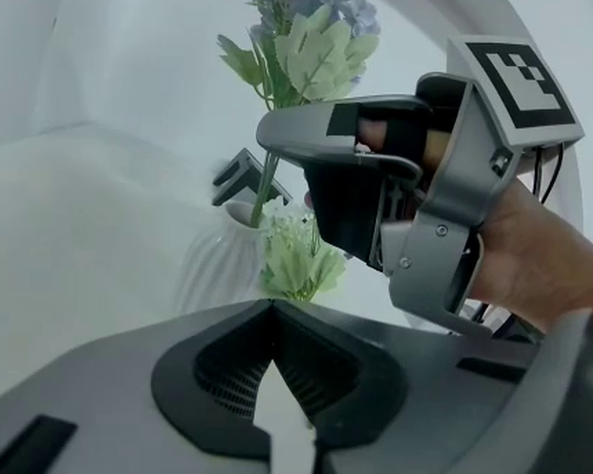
Question: closest to cam between the point at (127, 203) and the point at (429, 271)?
Answer: point at (429, 271)

Question: closest to cam between the point at (455, 282) and the point at (412, 65)?
Answer: point at (455, 282)

Question: closest to cam between the point at (353, 246) and the point at (300, 140)?
Answer: point at (300, 140)

Question: Depth reading at the point at (155, 123)? I need it in m. Just the number.
Answer: 0.373

Question: how far apart the point at (300, 140) and the point at (412, 65)
I need it in m. Just the number.
Answer: 0.519

Question: Estimate the distance that separates the point at (155, 123) and the point at (127, 203). I need it in m. Just the number.
Answer: 0.271

